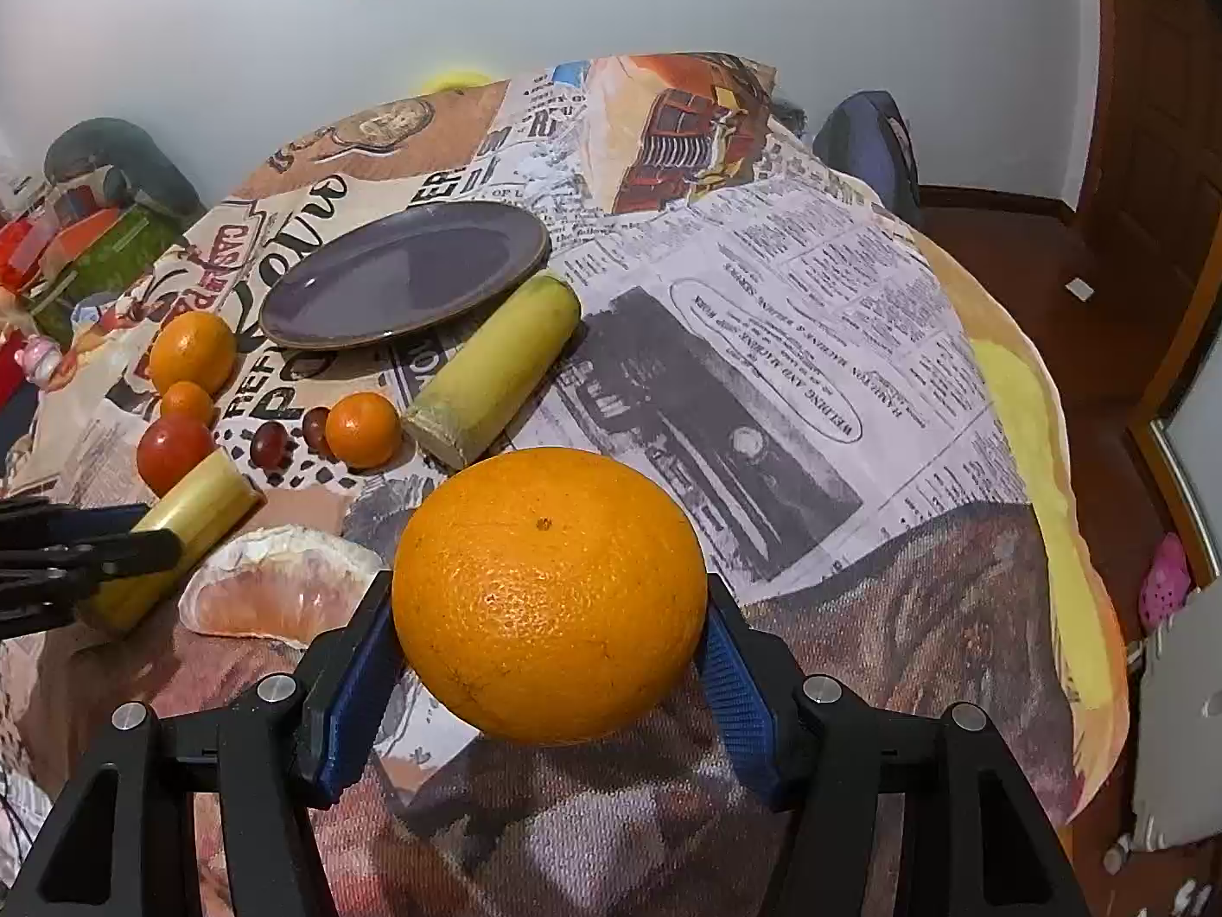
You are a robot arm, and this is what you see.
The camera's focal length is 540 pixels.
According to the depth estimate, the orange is 8 centimeters from the camera.
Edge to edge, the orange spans 6 centimeters.
